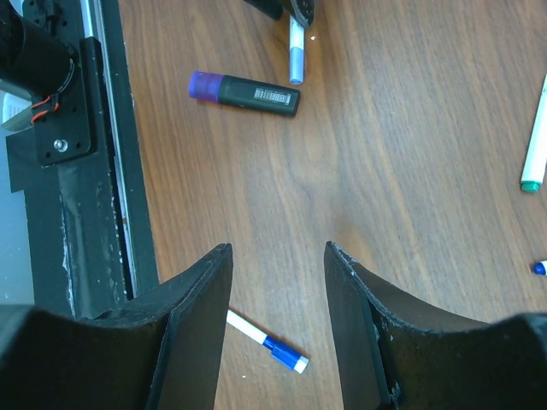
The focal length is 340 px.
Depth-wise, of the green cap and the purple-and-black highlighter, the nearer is the green cap.
